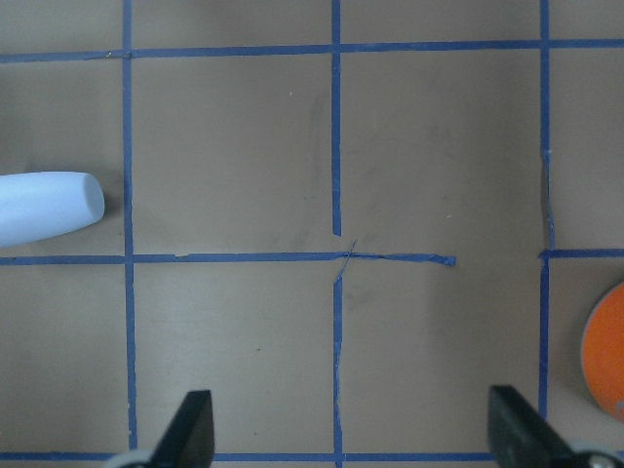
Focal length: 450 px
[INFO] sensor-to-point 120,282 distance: 538mm
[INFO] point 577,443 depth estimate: 527mm
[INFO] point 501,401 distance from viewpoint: 136mm
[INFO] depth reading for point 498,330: 526mm
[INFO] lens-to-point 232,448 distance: 541mm
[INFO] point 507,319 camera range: 525mm
